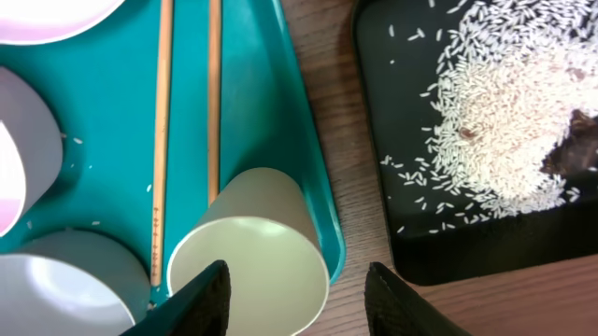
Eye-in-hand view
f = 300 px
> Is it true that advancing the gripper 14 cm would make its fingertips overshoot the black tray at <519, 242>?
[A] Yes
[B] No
[A] Yes
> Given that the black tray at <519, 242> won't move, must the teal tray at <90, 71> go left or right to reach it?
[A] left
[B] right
[B] right
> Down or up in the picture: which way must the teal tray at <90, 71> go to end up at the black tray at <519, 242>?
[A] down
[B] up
[A] down
